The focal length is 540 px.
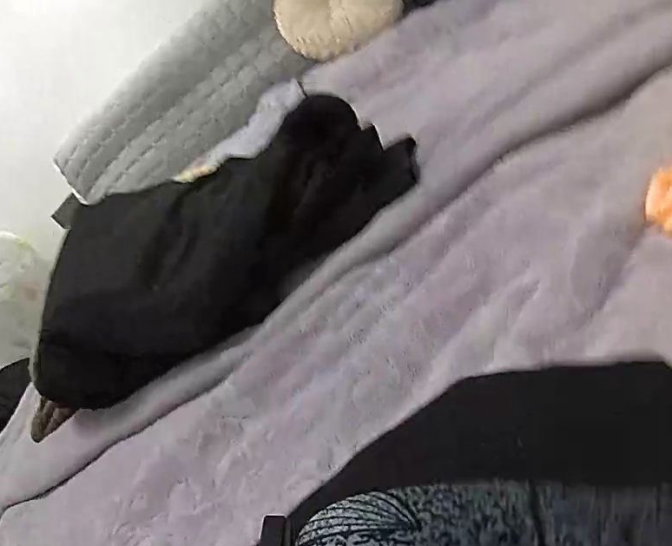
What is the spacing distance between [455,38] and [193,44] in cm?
124.3

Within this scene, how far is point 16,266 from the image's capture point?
1.93m

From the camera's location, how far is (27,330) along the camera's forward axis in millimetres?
1989

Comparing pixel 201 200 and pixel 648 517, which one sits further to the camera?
pixel 201 200

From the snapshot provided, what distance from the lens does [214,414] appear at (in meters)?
0.36

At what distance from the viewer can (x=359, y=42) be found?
4.882ft

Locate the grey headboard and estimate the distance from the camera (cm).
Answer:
[249,49], 167.4 cm

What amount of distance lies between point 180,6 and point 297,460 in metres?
1.92

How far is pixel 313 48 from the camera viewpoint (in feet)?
5.11

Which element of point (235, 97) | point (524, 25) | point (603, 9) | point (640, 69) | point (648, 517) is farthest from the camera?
point (235, 97)

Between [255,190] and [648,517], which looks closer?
[648,517]

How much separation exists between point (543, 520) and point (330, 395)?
0.21 m

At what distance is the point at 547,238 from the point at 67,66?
2112mm

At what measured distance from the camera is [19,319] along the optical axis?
6.441 ft

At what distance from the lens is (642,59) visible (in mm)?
327

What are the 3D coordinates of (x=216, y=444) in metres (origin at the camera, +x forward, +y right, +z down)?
(0.330, -0.078, 0.111)

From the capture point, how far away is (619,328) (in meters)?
0.19

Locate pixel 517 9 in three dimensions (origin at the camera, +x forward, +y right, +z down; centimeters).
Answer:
(61.3, 23.4, -35.7)
